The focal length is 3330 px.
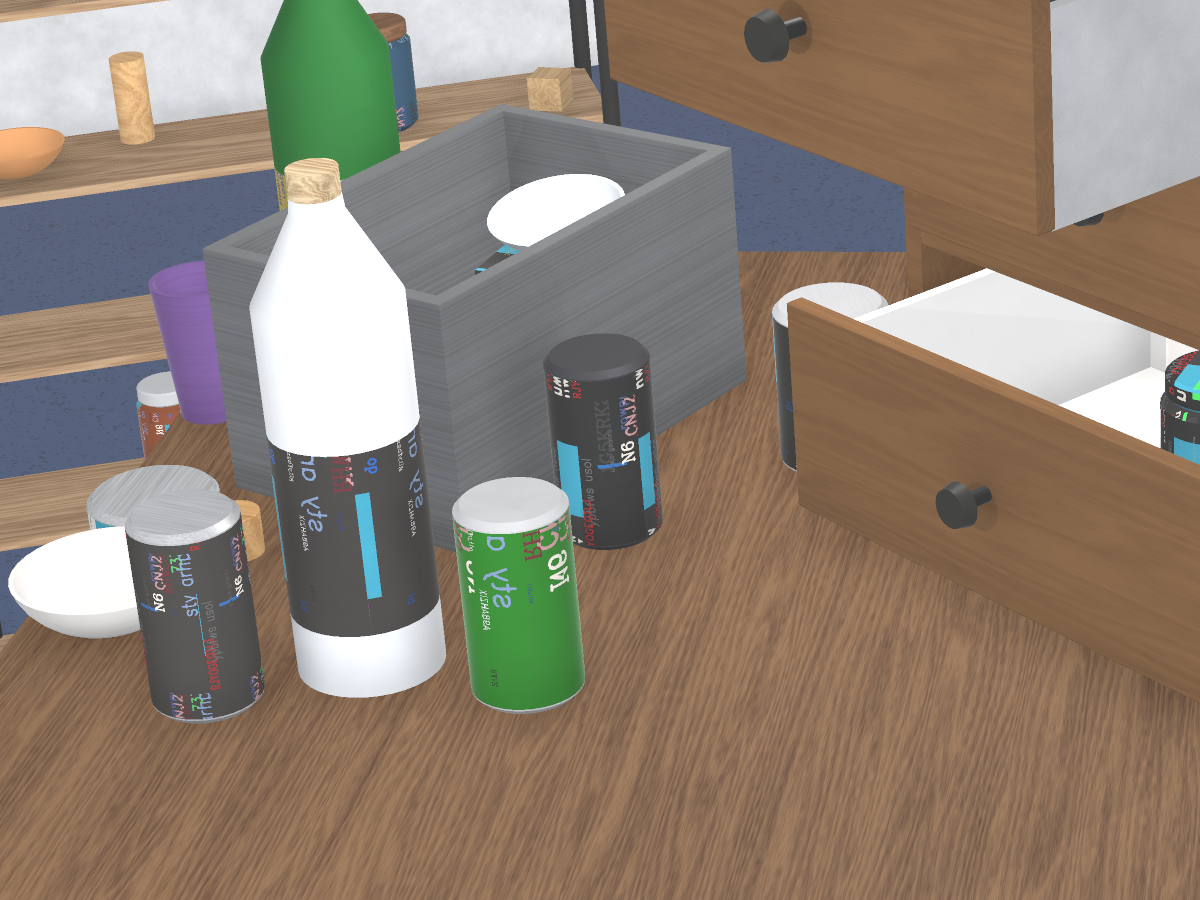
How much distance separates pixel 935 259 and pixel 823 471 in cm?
16.0

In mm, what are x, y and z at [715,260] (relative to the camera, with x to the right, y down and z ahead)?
(77, -127, 2235)

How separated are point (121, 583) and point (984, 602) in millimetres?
535

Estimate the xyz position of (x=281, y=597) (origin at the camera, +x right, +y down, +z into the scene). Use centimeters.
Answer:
(-19.6, 9.1, 205.5)

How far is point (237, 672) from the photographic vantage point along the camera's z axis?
6.269ft

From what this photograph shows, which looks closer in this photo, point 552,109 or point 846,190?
point 552,109

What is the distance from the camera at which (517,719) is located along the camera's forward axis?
189.5 centimetres

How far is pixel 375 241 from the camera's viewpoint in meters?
2.246

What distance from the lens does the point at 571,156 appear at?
2.300 meters

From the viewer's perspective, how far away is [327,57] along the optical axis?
2.236m

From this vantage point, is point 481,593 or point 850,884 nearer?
point 850,884

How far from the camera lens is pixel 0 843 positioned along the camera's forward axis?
1.817 meters

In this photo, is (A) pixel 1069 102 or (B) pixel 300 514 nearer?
(A) pixel 1069 102

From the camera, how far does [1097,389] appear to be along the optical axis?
2.193 metres

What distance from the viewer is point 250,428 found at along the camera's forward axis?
2171 mm

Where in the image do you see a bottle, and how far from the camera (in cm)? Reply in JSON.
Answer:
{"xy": [345, 449], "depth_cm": 186.5}

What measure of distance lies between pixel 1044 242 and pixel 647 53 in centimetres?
28.1

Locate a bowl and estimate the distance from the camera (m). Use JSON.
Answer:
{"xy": [548, 207], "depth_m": 2.260}

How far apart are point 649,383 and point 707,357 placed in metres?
0.206
